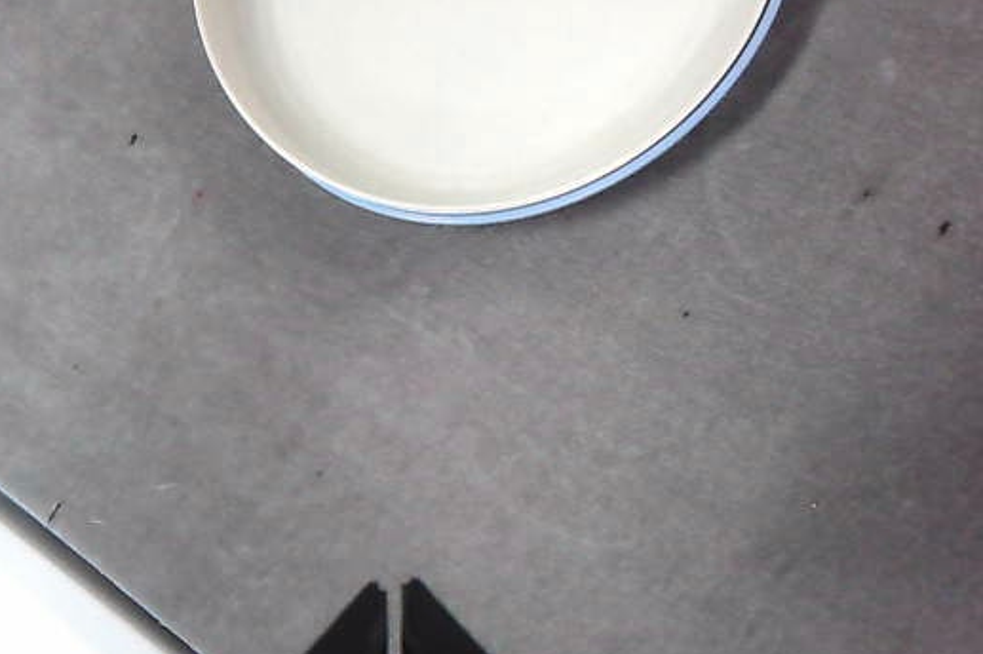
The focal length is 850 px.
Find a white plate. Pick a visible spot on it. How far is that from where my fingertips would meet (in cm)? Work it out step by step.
Where the fingertips would meet: pixel (396, 610), depth ≈ 12.3 cm
White plate: pixel (440, 84), depth ≈ 32.4 cm
Forward = object depth - fingertip depth = 32.4 - 12.3 = 20.1 cm
Right of the fingertips ≈ 1.8 cm
Down from the fingertips ≈ -15.0 cm
Total distance = √(forward² + right² + down²) = √(20.1² + 1.8² + (-15.0)²) = 25.1 cm
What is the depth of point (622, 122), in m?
0.292
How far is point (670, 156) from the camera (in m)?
0.296
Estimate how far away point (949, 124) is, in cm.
27.0
